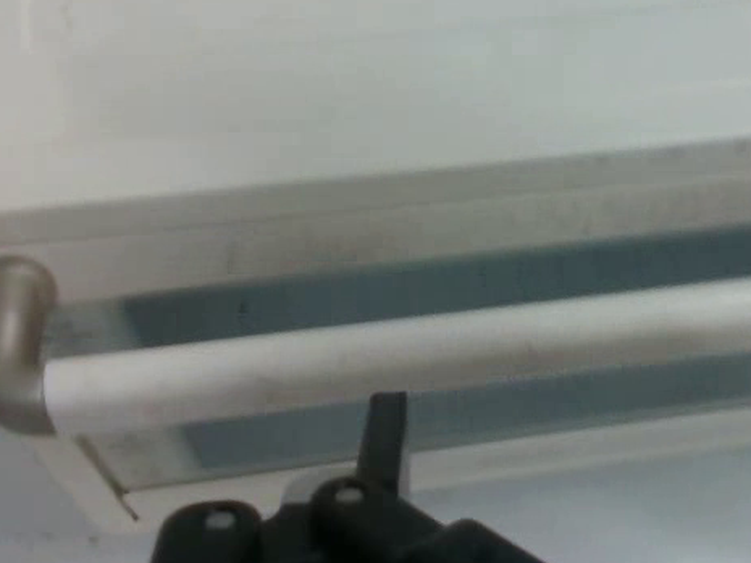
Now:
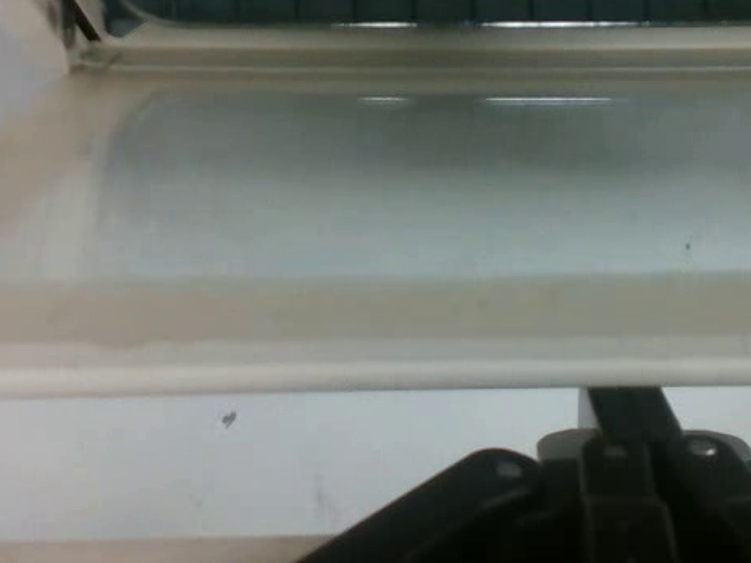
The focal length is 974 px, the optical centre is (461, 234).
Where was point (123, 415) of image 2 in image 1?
out of view
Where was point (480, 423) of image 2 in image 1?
out of view
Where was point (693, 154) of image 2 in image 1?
[614, 516]
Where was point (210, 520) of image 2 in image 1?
out of view
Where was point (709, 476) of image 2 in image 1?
on the gripper
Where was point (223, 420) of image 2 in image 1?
out of view
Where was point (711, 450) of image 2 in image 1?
on the gripper
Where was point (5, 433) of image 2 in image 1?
out of view
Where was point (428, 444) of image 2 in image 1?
out of view
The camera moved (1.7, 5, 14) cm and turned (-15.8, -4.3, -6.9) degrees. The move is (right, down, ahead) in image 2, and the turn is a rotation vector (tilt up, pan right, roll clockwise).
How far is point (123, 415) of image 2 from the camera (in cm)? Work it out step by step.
Same point in image 1: out of view, so can't triangulate
Depth by eye ≈ 37.6 cm
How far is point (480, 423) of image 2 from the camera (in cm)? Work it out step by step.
Same point in image 1: out of view, so can't triangulate
Depth by eye ≈ 38.0 cm
